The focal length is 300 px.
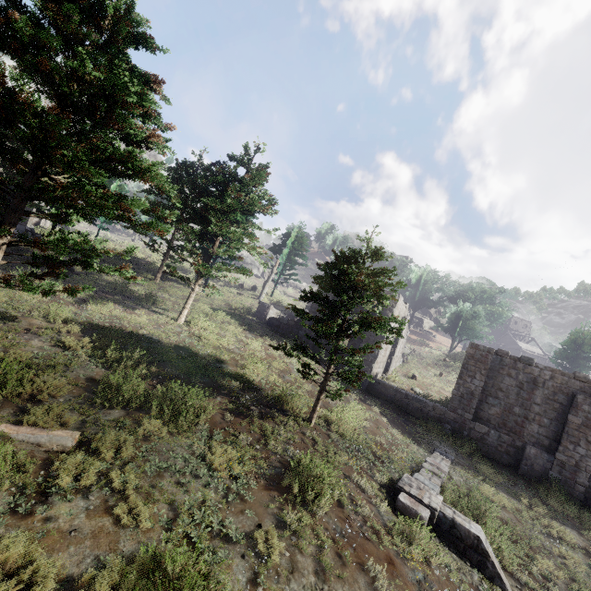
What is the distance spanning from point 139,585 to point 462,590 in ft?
24.5

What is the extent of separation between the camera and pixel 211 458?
7832 millimetres

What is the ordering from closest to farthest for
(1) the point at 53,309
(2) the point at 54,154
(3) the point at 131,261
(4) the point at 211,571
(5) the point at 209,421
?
(4) the point at 211,571, (2) the point at 54,154, (5) the point at 209,421, (1) the point at 53,309, (3) the point at 131,261

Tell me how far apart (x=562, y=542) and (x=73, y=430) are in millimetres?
16776

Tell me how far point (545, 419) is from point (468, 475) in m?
5.80

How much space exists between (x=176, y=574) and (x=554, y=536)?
14.2 meters

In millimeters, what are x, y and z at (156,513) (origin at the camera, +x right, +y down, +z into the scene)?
(-2759, 4336, 5867)

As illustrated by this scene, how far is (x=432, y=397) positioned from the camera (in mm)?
23484

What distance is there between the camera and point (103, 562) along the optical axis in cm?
476

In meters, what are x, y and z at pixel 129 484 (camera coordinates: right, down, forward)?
(-3.37, 3.84, 6.00)

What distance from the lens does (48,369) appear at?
848cm

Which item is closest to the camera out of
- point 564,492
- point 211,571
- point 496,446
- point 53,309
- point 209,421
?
point 211,571

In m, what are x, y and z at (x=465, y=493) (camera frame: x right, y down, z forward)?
(6.86, 7.98, 11.91)

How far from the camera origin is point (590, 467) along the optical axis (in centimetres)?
1397

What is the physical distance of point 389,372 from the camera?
24.4 m

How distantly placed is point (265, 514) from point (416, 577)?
368 cm

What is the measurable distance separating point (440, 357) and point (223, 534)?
36059 millimetres

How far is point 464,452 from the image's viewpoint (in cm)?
1543

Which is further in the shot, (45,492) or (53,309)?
(53,309)

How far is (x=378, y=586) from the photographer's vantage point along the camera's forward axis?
19.9 ft

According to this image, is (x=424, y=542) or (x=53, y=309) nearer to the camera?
(x=424, y=542)

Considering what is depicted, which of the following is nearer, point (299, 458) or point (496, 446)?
point (299, 458)

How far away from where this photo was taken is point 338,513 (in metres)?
7.67
